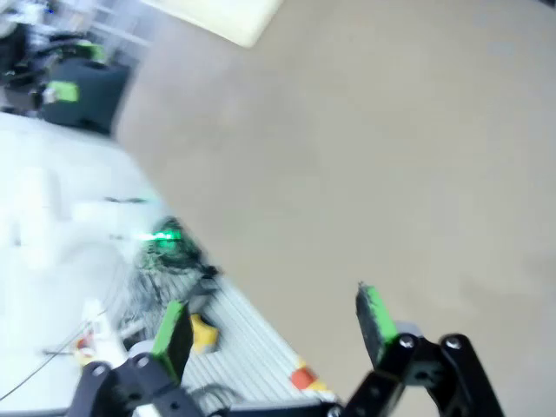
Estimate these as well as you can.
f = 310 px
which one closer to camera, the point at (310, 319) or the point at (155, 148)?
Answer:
the point at (310, 319)
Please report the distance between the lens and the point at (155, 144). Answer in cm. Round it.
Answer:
66 centimeters
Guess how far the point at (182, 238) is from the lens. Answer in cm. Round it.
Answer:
76 centimeters
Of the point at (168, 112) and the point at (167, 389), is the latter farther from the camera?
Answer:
nope
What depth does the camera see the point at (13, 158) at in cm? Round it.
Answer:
110 centimeters
